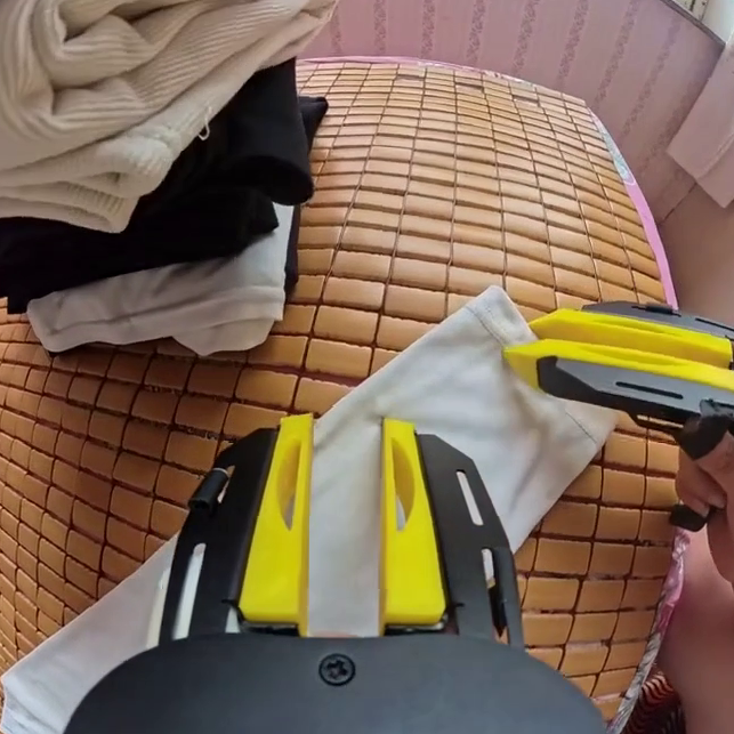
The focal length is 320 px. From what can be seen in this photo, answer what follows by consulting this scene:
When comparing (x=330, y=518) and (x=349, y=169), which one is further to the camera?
(x=349, y=169)

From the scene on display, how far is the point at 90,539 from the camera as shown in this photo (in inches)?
6.48

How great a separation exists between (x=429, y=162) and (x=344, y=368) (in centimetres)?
23.8

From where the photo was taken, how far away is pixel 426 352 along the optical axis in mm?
201

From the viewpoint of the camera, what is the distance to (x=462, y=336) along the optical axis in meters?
0.203

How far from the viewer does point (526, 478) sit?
6.92 inches

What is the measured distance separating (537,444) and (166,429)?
25.0 cm

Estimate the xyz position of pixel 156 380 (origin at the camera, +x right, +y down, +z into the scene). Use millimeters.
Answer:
(-157, 6, 209)

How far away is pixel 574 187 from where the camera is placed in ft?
0.942

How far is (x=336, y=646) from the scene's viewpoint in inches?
1.66

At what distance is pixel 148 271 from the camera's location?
0.188 m

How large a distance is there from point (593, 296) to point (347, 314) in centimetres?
20.5

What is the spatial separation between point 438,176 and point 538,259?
0.406ft

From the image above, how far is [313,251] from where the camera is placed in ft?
0.811

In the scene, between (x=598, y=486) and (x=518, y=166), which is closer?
(x=598, y=486)

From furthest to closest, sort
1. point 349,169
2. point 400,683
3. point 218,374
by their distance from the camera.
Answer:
point 349,169 > point 218,374 > point 400,683

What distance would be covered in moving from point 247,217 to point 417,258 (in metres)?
0.127

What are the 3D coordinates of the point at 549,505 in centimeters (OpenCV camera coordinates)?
(11.8, 8.3, 17.3)

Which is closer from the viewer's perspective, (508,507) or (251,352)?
(508,507)

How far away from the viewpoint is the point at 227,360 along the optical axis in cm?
21.4

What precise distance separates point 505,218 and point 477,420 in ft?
0.623

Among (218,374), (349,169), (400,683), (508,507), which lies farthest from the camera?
(349,169)

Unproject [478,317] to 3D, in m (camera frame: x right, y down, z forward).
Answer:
(0.074, -0.034, 0.206)
